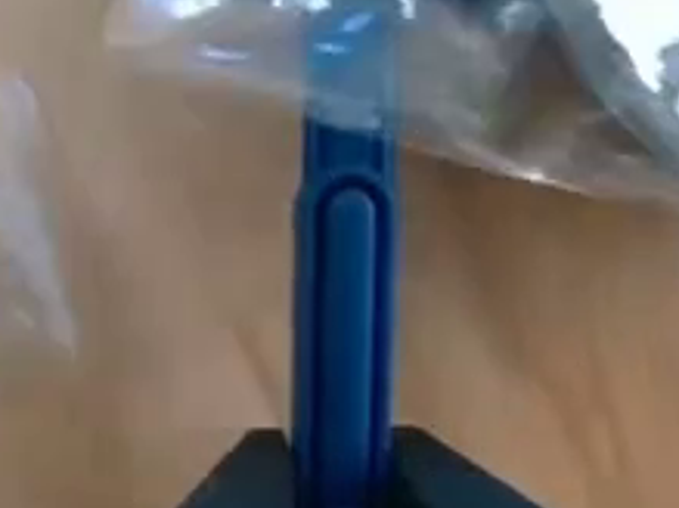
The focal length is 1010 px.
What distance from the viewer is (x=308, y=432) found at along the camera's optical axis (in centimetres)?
9.4

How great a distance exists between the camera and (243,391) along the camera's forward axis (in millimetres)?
114

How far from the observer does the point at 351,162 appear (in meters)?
0.094

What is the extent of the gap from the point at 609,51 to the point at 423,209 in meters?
0.029

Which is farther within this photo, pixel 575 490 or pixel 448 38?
pixel 575 490

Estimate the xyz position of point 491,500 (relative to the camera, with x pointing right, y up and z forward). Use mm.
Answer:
(13, -21, 85)

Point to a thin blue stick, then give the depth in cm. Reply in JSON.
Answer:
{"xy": [336, 323], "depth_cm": 9.4}

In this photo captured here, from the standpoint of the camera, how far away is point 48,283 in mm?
111

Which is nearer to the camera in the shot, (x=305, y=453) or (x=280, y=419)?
(x=305, y=453)

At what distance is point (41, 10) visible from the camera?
0.372 feet

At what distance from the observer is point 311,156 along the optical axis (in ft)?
0.311

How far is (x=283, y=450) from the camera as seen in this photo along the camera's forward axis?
9.6cm

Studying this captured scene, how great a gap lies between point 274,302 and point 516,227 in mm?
29

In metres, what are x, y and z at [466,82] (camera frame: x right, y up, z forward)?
(0.012, 0.016, 0.096)

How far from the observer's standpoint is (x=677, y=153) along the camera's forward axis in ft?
0.325

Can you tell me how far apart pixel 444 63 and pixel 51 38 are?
0.047 m

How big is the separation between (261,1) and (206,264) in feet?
0.109
